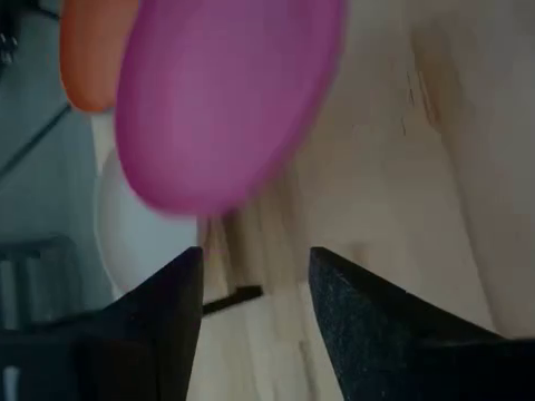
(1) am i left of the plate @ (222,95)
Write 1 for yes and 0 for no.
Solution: 0
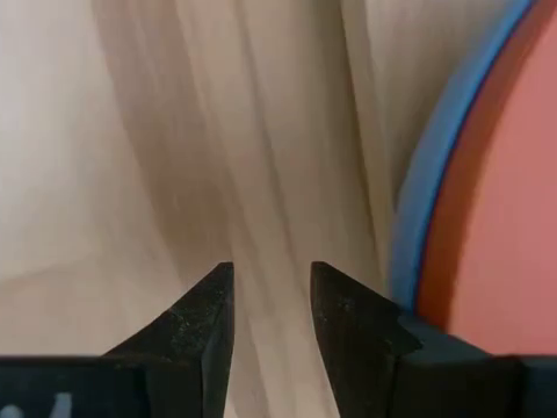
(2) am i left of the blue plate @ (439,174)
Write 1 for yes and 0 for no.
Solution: 1
